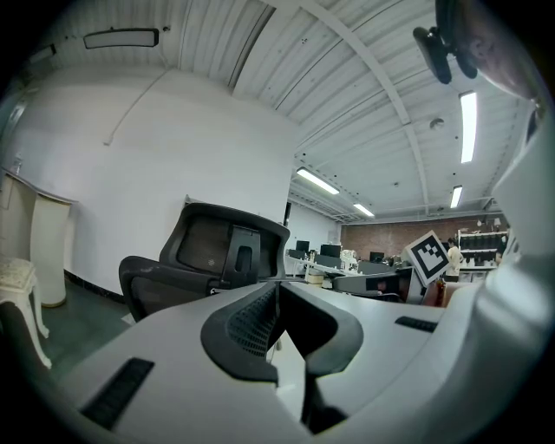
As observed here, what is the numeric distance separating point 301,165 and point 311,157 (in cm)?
32.4

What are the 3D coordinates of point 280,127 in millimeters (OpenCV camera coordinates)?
(50, -1179, 1452)

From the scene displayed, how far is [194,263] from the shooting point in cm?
25.7

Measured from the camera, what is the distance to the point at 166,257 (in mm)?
237

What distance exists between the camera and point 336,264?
2562 mm

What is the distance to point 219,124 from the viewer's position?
1060 millimetres

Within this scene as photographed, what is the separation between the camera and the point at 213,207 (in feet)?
0.852

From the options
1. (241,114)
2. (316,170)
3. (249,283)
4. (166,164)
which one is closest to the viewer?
(249,283)

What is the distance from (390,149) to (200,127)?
8.406 ft

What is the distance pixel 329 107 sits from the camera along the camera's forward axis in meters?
1.235

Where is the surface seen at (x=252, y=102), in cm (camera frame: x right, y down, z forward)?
(-28.9, -142.6, 126.0)

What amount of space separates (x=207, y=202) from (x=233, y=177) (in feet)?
1.072

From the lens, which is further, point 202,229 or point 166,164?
point 166,164

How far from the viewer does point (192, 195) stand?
94.2 centimetres

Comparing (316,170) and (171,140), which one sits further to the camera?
(316,170)

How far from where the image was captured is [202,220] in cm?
28.0

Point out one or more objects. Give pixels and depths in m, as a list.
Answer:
- chair (213, 252): 0.274 m

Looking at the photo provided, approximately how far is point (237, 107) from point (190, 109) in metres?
0.508
